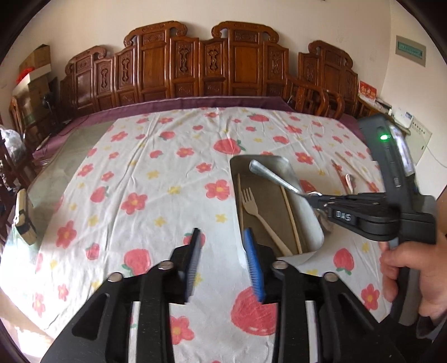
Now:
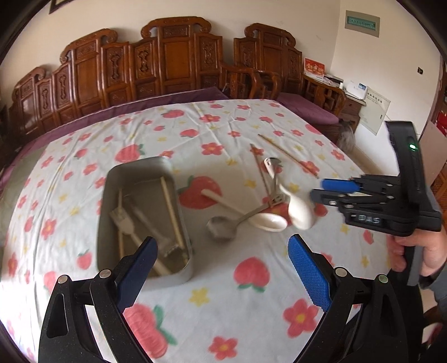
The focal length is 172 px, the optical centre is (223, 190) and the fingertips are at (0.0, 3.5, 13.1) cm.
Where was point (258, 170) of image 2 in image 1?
[341, 183]
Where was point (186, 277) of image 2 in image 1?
[305, 258]
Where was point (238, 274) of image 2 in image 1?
[336, 259]
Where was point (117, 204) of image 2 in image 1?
[238, 189]
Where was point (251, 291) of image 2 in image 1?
[344, 273]
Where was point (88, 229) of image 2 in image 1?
[197, 210]
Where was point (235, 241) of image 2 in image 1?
[333, 234]
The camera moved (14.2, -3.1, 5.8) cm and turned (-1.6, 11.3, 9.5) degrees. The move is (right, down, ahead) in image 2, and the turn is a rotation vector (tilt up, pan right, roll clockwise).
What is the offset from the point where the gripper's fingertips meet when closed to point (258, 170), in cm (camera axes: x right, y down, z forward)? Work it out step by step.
In image 1: (341, 183)
Lens distortion: too large to triangulate
Estimated depth ≈ 35.9 cm
Right of the camera = (x - centre x) · depth / focal length = (258 - 223) · 35.9 / 172 = 7.3 cm
Down from the camera = (y - centre y) · depth / focal length = (170 - 190) · 35.9 / 172 = -4.2 cm
From the fingertips = (right, down, depth) - fingertips = (7.3, -4.2, 35.9) - (0.0, 3.5, 13.1) = (7.3, -7.7, 22.8) cm
If I closed now, would that point be between the fingertips? no
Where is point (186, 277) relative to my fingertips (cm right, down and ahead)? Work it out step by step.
In image 1: (305, 258)
Lens distortion: too large to triangulate
Estimated depth ≈ 18.4 cm
Right of the camera ≈ -4.4 cm
Down from the camera ≈ 10.4 cm
From the fingertips = (right, down, depth) - fingertips = (-4.4, 10.4, 18.4) - (0.0, 3.5, 13.1) = (-4.4, 6.9, 5.3) cm
If I closed now, would that point be between the fingertips? no
